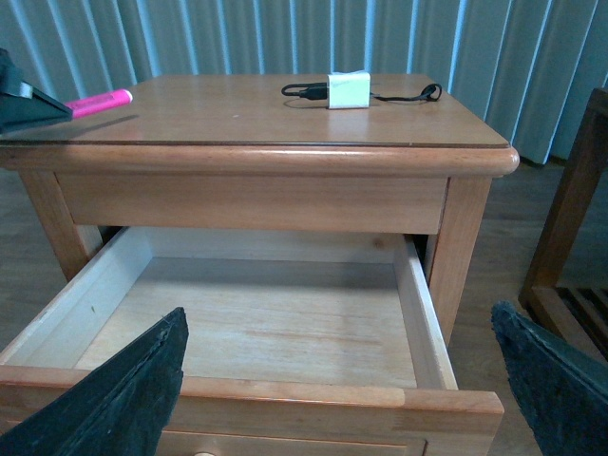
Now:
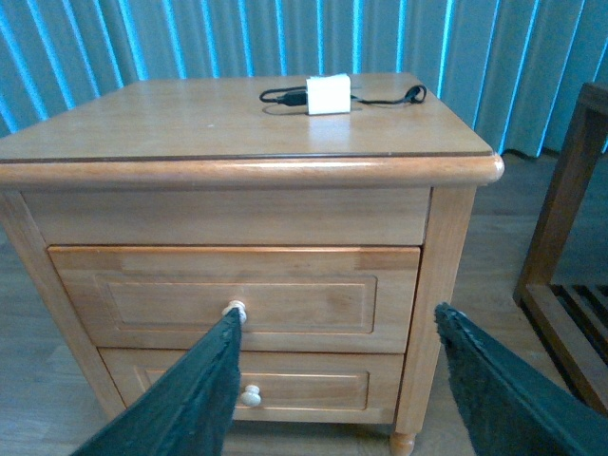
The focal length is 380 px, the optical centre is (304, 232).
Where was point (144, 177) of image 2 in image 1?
[175, 160]
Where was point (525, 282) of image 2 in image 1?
[531, 284]
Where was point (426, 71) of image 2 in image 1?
[436, 75]
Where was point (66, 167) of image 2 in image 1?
[101, 150]
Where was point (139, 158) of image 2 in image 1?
[170, 142]
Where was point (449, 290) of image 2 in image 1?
[461, 281]
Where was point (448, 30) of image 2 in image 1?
[459, 36]
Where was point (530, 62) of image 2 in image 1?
[539, 69]
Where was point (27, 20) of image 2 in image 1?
[46, 16]
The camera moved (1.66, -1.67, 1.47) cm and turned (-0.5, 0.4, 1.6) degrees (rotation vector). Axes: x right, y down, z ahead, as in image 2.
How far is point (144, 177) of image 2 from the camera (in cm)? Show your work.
Match in image 1: (175, 160)
Lens distortion: small
Without the rotation = (175, 160) rotated by (0.5, -0.4, -1.6) degrees = (170, 160)
Parallax in x = 170 - 144 = 26 px
Pixels from centre = 170 - 304 = -134 px
Depth = (focal length * move right - pixels from centre * move ahead) / parallax = (380 * 1.66 - (-134) * 1.47) / 26 = (630.8 - (-196.98)) / 26 = 827.78 / 26 = 31.8 cm
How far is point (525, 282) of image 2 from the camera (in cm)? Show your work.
Match in image 1: (531, 284)
Lens distortion: small
Without the rotation = (531, 284) rotated by (0.5, -0.4, -1.6) degrees = (528, 274)
Parallax in y = 274 - 282 = -8 px, too small to triangulate
Estimated depth ~ 87.8 cm
